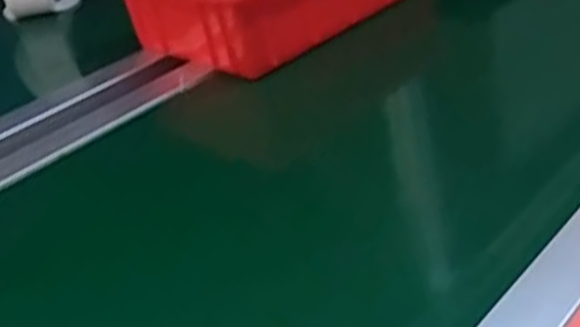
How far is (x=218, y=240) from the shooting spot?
0.80m

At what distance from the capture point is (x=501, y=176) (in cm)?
97.9

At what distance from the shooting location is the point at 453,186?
103.4 centimetres

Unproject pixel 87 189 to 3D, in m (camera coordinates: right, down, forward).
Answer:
(-0.181, 0.022, 0.751)

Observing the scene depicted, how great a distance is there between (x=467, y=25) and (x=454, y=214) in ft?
1.28

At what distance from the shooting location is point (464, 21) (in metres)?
1.27

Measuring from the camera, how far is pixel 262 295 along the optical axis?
31.63 inches

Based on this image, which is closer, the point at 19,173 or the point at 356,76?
the point at 19,173

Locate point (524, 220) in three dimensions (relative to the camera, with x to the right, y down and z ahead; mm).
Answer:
(302, 75, 984)

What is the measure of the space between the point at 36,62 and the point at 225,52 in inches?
16.28

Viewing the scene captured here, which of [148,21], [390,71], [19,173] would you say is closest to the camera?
[19,173]

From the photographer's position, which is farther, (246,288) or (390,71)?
(390,71)

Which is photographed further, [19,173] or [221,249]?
[221,249]

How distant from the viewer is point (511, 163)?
95.6 centimetres

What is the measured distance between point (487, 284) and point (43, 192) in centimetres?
46.7

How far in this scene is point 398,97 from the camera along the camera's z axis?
3.164 feet

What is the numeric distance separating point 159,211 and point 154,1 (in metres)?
0.21

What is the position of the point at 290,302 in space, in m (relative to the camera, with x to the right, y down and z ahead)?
(0.002, 0.139, 0.803)

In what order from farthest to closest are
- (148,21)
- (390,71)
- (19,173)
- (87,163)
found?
(390,71) → (148,21) → (87,163) → (19,173)

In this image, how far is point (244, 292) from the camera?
80.4 centimetres

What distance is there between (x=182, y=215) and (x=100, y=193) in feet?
0.26

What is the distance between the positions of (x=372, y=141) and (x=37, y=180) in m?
0.38

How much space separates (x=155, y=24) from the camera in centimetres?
81.7
